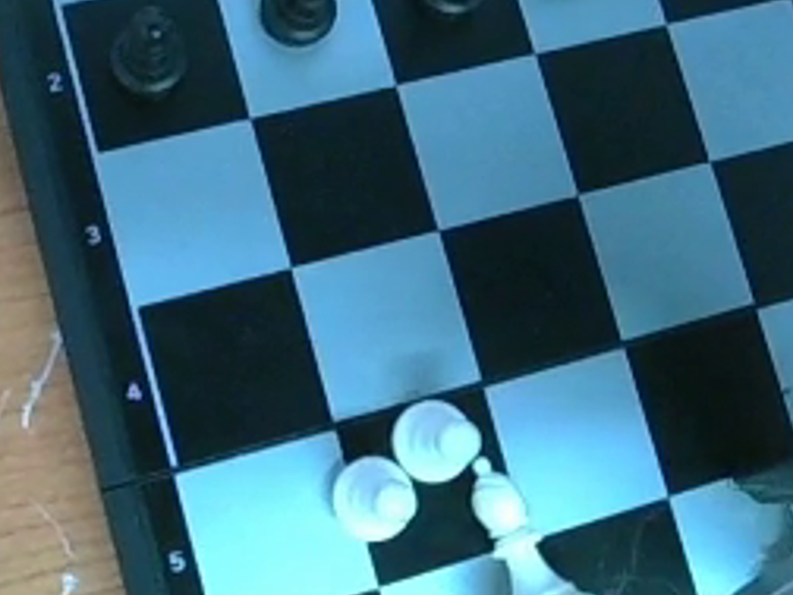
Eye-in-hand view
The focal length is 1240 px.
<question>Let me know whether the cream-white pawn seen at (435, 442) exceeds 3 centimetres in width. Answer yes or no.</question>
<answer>no</answer>
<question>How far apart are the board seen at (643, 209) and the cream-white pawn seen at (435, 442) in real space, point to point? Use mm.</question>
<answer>approx. 69 millimetres</answer>
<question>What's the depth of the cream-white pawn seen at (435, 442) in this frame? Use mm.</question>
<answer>approx. 239 millimetres</answer>
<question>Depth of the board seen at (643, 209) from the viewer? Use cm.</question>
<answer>approx. 26.1 centimetres</answer>
